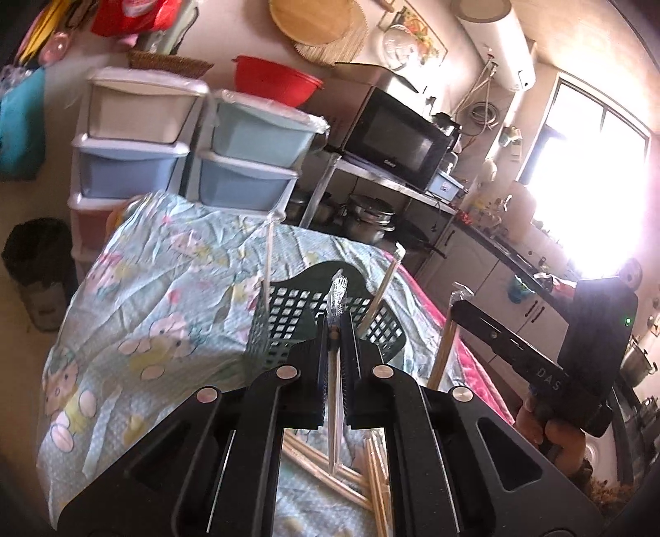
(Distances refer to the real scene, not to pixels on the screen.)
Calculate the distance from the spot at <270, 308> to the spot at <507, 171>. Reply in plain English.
Just about 2247mm.
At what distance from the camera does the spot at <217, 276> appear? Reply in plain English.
Depth: 407mm.
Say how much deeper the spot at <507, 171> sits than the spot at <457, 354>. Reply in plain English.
It's 1161mm farther away.
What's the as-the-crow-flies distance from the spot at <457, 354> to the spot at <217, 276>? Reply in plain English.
~526mm
